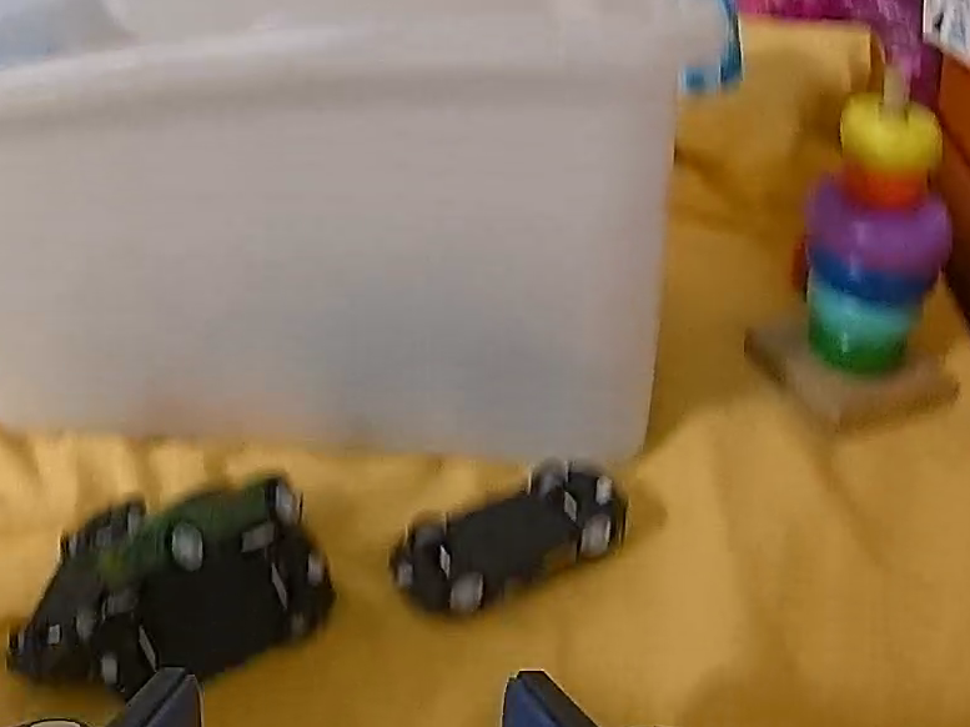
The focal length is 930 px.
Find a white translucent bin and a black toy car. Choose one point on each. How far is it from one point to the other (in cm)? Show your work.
White translucent bin: at (326, 194), depth ≈ 23.6 cm
Black toy car: at (465, 560), depth ≈ 24.6 cm
Gap in the image plane ≈ 10.3 cm
Depth gap = 24.6 - 23.6 = 1.0 cm
Straight-line distance = sqrt(gap in the image plane^2 + depth gap^2) = sqrt(10.3^2 + 1.0^2) = 10.3 cm
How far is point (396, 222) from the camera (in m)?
0.238
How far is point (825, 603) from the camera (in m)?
0.221
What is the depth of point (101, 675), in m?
0.237
